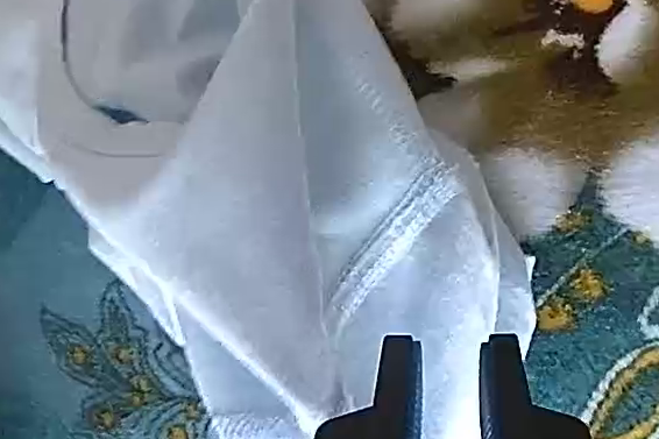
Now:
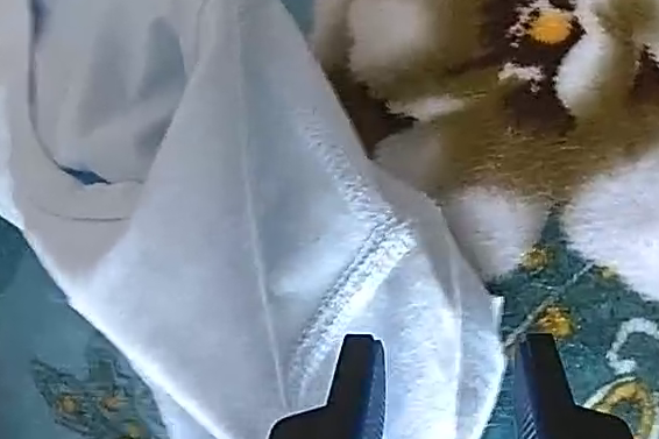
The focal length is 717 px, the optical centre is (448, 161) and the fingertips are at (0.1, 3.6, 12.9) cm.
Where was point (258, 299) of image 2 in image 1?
[304, 233]
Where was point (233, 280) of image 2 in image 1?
[279, 212]
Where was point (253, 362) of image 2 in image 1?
[289, 300]
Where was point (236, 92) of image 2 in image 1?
[289, 32]
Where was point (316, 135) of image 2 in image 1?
[366, 79]
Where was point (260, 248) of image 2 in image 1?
[308, 184]
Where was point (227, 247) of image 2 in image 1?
[275, 180]
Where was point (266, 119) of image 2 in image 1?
[315, 61]
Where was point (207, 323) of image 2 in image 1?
[245, 257]
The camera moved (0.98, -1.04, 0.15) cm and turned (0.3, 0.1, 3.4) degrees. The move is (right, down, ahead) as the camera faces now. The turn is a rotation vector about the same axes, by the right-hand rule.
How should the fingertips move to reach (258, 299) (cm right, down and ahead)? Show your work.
Match in image 1: (304, 233)
Lens distortion: small
Without the rotation = (304, 233) rotated by (-0.3, -0.1, -3.4) degrees = (307, 245)
Shift in y = 245 - 299 = -54 px
Pixels from centre = 245 - 161 = 84 px
Depth = (focal length · move down - pixels from centre · move ahead) / shift = (717 · (-1.04) - 84 · 0.15) / (-54) = (-745.68 - 12.6) / (-54) = -758.28 / (-54) = 14.0 cm
Right of the camera ≈ -3.9 cm
Down from the camera ≈ 2.8 cm
Offset = (right, down, depth) - fingertips = (-3.9, 2.8, 14.0) - (0.1, 3.6, 12.9) = (-4.0, -0.8, 1.1) cm
Between the fingers? maybe
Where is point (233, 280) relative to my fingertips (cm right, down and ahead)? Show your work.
Match in image 1: (279, 212)
Lens distortion: small
Without the rotation = (279, 212) rotated by (-0.3, -0.1, -3.4) degrees = (281, 226)
Shift in y = 226 - 280 = -54 px
Pixels from centre = 226 - 161 = 65 px
Depth = (focal length · move down - pixels from centre · move ahead) / shift = (717 · (-1.04) - 65 · 0.15) / (-54) = (-745.68 - 9.75) / (-54) = -755.43 / (-54) = 14.0 cm
Right of the camera ≈ -4.4 cm
Down from the camera ≈ 2.4 cm
Offset = (right, down, depth) - fingertips = (-4.4, 2.4, 14.0) - (0.1, 3.6, 12.9) = (-4.5, -1.2, 1.1) cm
Between the fingers? maybe
